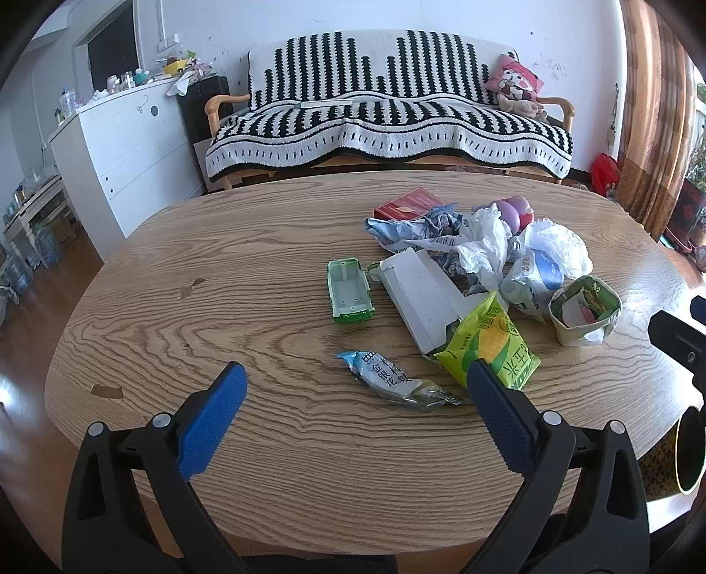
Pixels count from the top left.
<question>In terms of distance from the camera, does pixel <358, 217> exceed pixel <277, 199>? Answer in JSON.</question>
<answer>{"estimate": false}</answer>
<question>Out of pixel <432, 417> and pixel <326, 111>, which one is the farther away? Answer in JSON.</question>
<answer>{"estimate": "pixel <326, 111>"}</answer>
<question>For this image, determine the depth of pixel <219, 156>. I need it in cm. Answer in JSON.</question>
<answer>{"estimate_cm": 96}</answer>
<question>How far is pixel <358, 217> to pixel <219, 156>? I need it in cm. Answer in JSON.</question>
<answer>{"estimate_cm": 95}</answer>
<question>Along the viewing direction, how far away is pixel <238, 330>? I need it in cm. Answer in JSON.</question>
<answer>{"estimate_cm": 25}</answer>
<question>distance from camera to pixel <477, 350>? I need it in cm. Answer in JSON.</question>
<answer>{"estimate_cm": 16}</answer>
